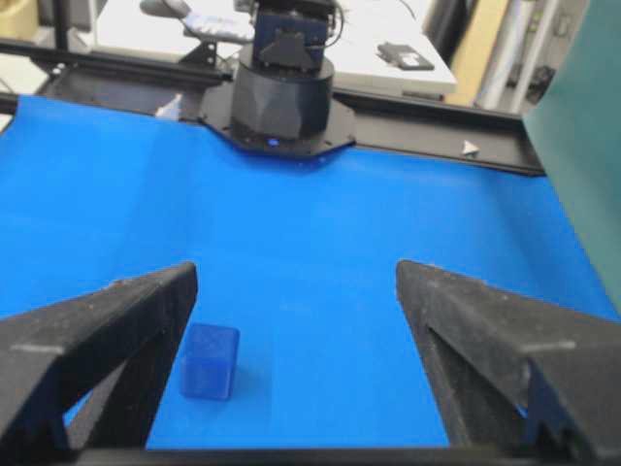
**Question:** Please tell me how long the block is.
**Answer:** 5.6 centimeters end to end.

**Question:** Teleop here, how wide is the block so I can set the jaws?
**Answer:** My estimate is 3.6 centimeters.

